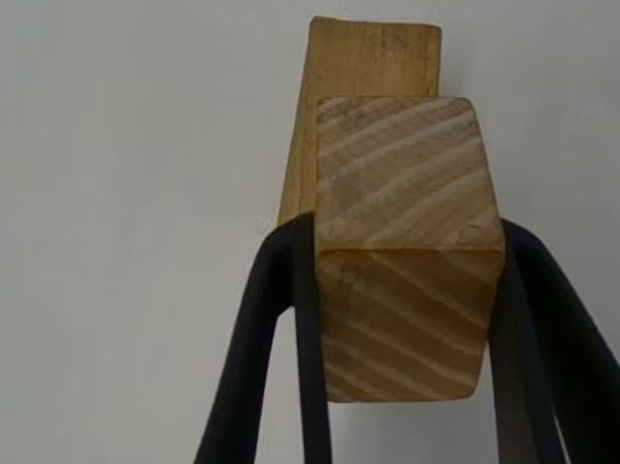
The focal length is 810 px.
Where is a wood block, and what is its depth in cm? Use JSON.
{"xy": [438, 276], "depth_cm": 10.9}
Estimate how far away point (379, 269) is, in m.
0.109
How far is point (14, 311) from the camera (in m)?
0.225
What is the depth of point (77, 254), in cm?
22.3
